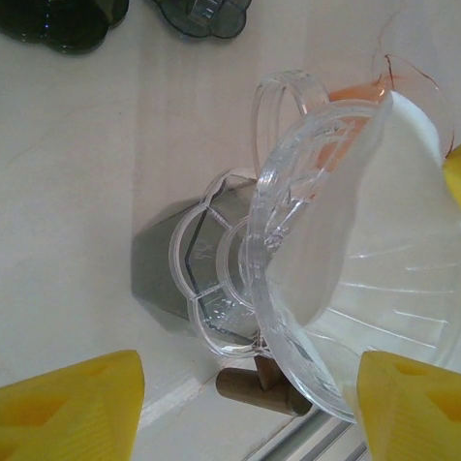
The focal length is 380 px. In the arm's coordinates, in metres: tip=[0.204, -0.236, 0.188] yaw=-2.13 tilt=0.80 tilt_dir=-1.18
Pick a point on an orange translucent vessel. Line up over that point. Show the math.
Orange translucent vessel: pixel (400, 77)
Going straight down, the gripper lands at: (112, 326)
Gap right in the image ≈ 0.292 m
Gap up in the image ≈ 0.252 m
Image right, in the arm's axes = (cos(yaw), sin(yaw)) = (cos(-2.13), sin(-2.13)) = (-0.531, -0.848)
Image up, in the arm's axes = (-sin(yaw), cos(yaw)) = (0.848, -0.531)
Move = gap right × image right + gap up × image up = 0.292 × (-0.531, -0.848) + 0.252 × (0.848, -0.531) = (0.059, -0.381) m
New position = tip + move = (0.204, -0.236) + (0.059, -0.381) = (0.263, -0.617) m
Distance to move = √(0.059² + (-0.381)²) = 0.386 m
Lined up before the move (within 0.02 m)? 0.386 ≥ 0.02, so no
